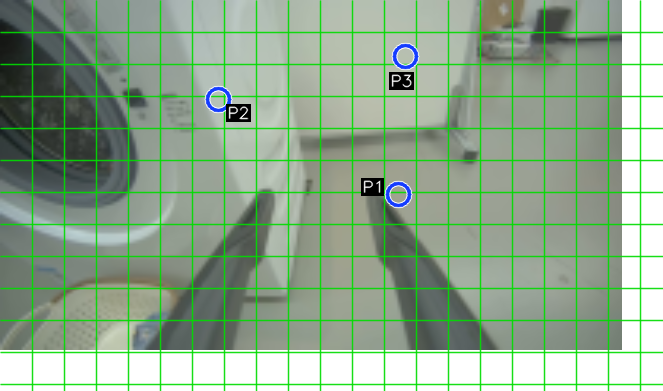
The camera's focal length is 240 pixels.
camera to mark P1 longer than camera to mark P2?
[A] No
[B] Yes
[B] Yes
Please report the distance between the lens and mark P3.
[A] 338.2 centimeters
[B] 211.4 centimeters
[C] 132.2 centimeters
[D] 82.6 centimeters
[D] 82.6 centimeters
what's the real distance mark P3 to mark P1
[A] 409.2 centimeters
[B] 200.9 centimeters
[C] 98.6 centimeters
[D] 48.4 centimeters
[D] 48.4 centimeters
